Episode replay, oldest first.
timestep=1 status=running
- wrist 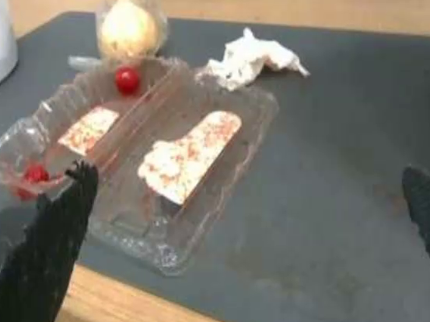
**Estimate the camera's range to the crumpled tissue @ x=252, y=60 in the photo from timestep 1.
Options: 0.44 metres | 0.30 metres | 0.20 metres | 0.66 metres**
0.44 metres

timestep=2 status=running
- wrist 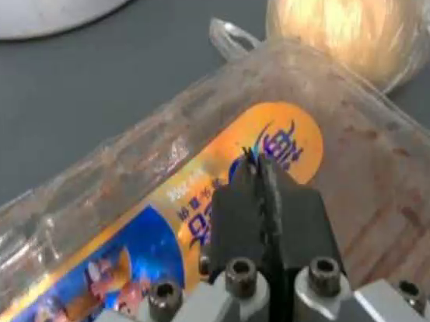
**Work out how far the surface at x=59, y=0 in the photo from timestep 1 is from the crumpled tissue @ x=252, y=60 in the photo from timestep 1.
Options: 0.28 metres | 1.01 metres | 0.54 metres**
0.54 metres

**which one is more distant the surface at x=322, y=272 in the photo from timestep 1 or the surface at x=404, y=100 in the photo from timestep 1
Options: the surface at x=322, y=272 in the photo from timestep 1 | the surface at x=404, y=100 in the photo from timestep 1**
the surface at x=404, y=100 in the photo from timestep 1

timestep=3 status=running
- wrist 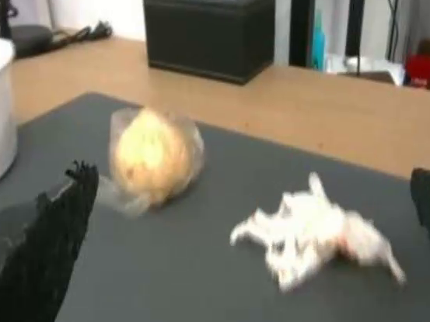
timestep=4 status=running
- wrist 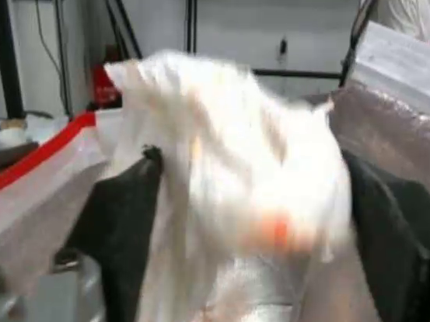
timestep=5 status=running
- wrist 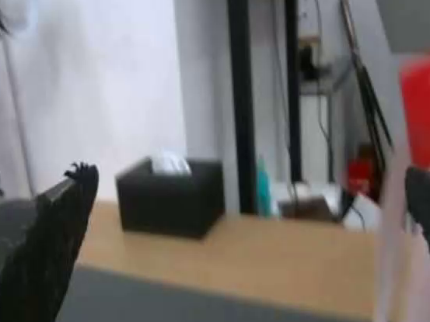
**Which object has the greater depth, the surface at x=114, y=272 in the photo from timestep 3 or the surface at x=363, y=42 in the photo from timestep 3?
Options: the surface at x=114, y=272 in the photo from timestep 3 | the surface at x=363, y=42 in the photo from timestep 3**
the surface at x=363, y=42 in the photo from timestep 3

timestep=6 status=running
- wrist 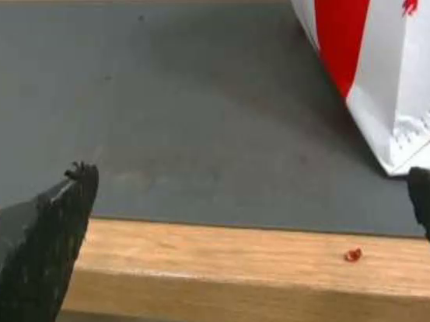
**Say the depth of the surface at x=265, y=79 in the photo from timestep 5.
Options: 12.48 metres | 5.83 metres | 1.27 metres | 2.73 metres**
1.27 metres

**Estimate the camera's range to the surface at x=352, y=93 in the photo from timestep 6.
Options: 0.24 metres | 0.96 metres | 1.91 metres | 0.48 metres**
0.24 metres

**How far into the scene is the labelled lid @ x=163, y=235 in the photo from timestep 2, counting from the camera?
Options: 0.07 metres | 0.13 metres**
0.13 metres

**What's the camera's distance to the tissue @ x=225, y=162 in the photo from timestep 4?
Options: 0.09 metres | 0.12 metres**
0.12 metres

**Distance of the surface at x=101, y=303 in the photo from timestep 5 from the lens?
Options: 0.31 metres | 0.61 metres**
0.61 metres

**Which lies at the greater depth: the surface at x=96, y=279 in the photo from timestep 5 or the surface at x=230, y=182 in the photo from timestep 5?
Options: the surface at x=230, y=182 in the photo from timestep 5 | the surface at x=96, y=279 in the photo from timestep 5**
the surface at x=230, y=182 in the photo from timestep 5

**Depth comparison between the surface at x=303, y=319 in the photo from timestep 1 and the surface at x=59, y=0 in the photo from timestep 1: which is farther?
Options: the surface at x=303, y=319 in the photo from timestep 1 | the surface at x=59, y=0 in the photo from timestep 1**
the surface at x=59, y=0 in the photo from timestep 1

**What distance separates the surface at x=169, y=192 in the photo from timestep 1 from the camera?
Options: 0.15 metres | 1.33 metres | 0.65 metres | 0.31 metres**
0.31 metres

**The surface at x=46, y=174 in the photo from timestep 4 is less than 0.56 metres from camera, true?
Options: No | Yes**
Yes

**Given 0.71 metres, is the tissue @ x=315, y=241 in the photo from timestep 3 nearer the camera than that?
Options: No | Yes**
Yes

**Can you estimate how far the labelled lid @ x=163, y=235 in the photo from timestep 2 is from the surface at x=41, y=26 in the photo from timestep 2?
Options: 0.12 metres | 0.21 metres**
0.21 metres

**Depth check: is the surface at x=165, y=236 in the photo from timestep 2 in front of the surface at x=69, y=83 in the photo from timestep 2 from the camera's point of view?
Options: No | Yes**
Yes

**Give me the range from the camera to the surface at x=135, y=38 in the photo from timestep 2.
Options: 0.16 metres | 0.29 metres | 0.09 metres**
0.29 metres

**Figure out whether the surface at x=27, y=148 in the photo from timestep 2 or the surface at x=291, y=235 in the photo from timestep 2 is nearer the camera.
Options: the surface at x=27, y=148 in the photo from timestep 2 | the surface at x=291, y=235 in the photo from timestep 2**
the surface at x=291, y=235 in the photo from timestep 2

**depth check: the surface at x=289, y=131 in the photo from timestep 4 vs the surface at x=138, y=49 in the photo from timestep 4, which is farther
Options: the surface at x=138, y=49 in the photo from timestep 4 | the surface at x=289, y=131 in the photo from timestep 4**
the surface at x=138, y=49 in the photo from timestep 4

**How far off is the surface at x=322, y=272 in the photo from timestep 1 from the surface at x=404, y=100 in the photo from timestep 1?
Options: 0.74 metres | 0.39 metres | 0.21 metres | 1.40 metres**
0.21 metres

